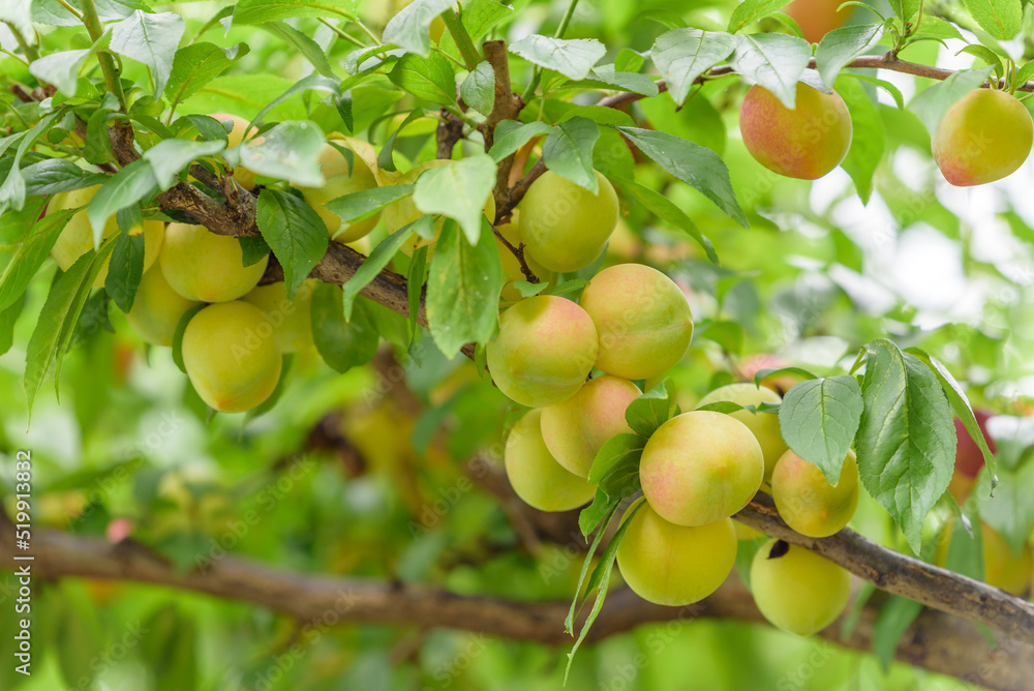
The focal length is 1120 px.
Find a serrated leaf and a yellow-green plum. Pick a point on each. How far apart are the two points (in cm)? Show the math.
Serrated leaf: pixel (905, 437), depth: about 37.8 cm
Yellow-green plum: pixel (700, 468), depth: about 37.3 cm
Gap in the image plane: about 7.0 cm
Depth gap = 37.8 - 37.3 = 0.5 cm
Total distance = sqrt(gap in the image plane^2 + depth gap^2) = sqrt(7.0^2 + 0.5^2) = 7.0 cm
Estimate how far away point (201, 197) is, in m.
0.38
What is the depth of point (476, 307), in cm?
35.3
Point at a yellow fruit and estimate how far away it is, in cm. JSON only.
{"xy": [674, 558], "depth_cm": 40.0}
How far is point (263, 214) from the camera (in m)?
0.38
